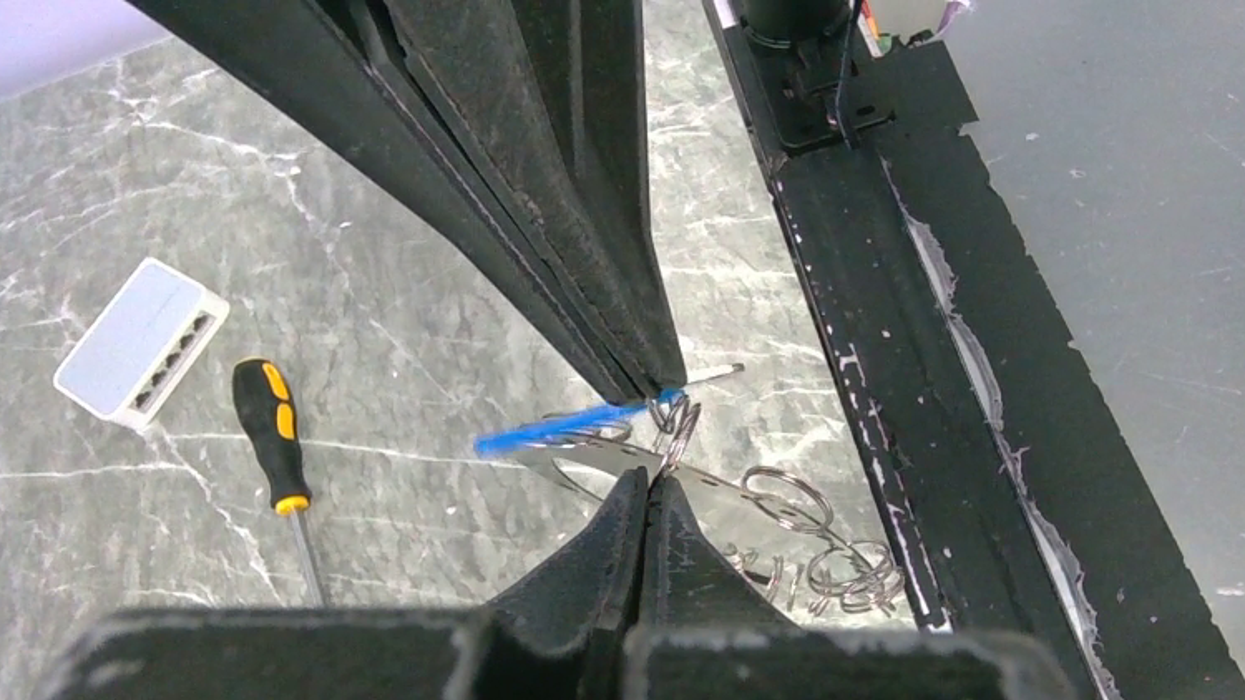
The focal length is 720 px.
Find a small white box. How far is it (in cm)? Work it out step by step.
Position in the image: (125, 365)
Edge pixels: (91, 412), (189, 277)
Apparent size = √((189 − 91)² + (412 − 277)²) = 167 px
Real size ≈ 10.4 cm
Distance from the camera = focal length × real size / apparent size = 720 × 10.4 / 167 = 44.8 cm
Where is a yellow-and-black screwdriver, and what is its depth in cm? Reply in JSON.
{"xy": [263, 398], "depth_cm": 42.5}
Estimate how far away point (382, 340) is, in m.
0.452
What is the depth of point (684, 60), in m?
0.480
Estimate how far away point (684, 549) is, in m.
0.101
